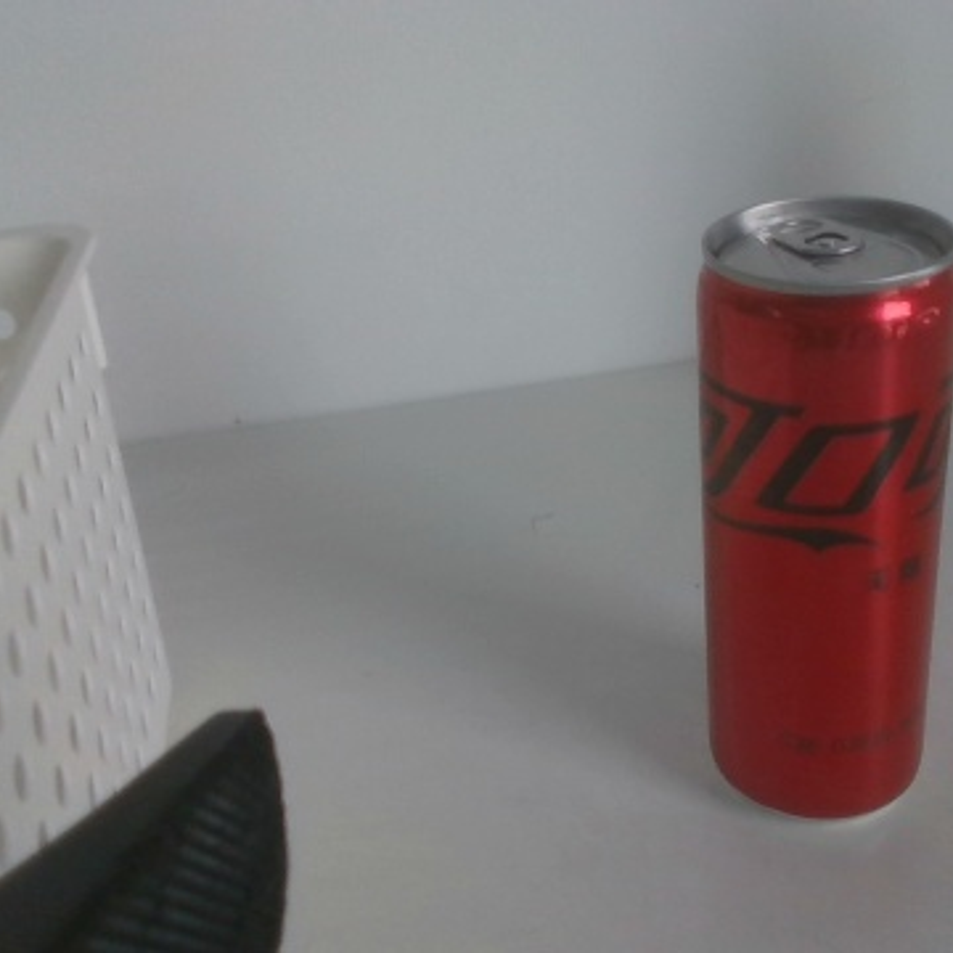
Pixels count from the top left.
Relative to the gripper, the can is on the right.
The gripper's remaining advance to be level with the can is 0.134 m.
